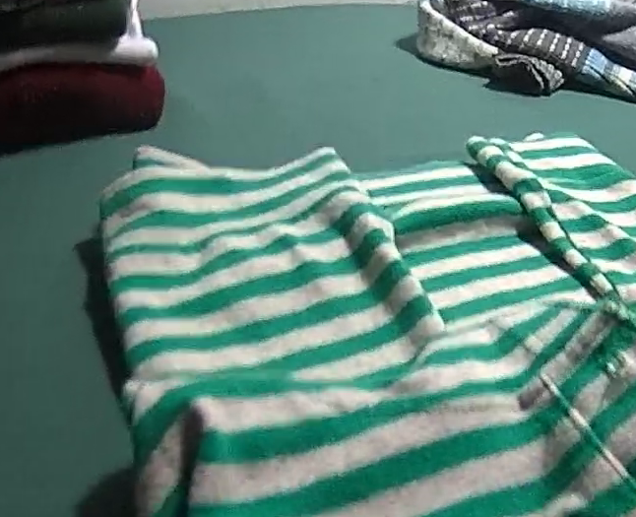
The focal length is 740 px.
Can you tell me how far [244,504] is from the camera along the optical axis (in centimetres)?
18.3

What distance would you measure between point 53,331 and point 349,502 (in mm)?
154

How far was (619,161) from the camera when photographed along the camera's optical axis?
0.44m

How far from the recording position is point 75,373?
265 mm

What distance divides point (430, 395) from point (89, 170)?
25.4 centimetres

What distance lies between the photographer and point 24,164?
0.39 metres

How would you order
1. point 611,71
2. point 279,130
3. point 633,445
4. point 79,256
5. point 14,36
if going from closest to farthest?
point 633,445 < point 79,256 < point 14,36 < point 279,130 < point 611,71

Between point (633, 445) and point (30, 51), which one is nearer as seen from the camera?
point (633, 445)

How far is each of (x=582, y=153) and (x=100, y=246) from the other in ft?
0.85

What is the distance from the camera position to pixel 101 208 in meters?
0.32

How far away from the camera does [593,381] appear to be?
19.8 cm

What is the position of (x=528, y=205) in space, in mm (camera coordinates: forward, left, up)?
(348, -101, 28)

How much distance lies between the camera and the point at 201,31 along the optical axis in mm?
579

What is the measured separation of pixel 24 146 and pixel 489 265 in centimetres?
27.3

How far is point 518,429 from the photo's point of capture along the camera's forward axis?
0.653 feet

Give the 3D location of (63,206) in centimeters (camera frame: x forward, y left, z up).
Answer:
(35.8, 12.8, 3.0)

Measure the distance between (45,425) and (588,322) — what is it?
185mm

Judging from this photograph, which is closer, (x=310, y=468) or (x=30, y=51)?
(x=310, y=468)

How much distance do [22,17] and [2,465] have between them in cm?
25.2

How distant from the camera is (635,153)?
17.84 inches

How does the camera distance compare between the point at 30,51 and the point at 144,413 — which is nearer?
the point at 144,413

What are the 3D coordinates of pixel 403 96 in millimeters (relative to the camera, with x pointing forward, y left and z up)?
(487, -55, 110)

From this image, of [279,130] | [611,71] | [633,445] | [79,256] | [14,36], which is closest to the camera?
[633,445]
